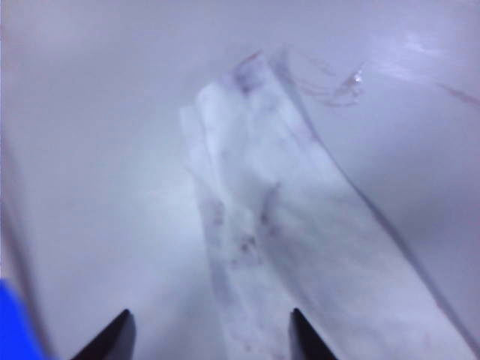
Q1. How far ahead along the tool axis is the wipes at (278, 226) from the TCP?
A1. About 0.057 m.

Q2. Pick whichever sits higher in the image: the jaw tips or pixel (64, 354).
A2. In the image, the jaw tips appear higher than pixel (64, 354).

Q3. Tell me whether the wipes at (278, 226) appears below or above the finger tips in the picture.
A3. The wipes at (278, 226) appears above the finger tips in the picture.

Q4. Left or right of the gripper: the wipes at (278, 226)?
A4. Hmm, right.

